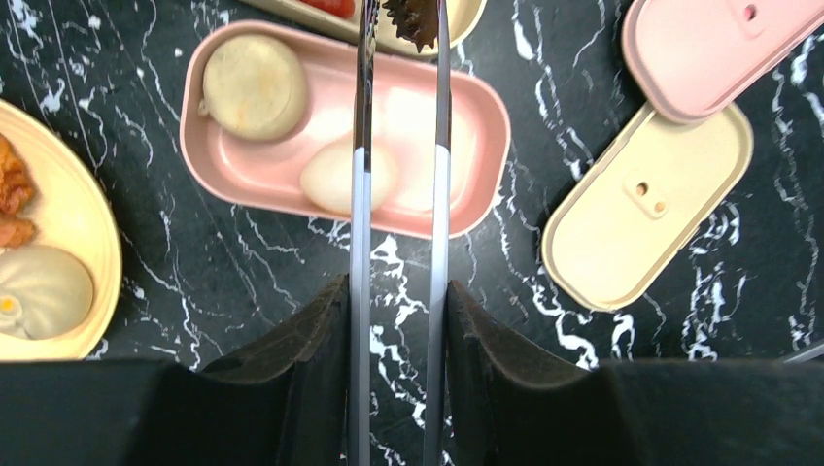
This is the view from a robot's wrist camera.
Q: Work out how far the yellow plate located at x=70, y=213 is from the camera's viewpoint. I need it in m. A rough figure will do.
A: Somewhere near 0.27 m.
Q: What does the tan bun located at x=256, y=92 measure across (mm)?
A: My estimate is 57 mm.
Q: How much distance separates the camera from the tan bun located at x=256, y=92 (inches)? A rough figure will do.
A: Depth: 9 in.
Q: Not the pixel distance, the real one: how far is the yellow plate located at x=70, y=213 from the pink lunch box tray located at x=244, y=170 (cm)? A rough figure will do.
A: Somewhere around 11 cm.
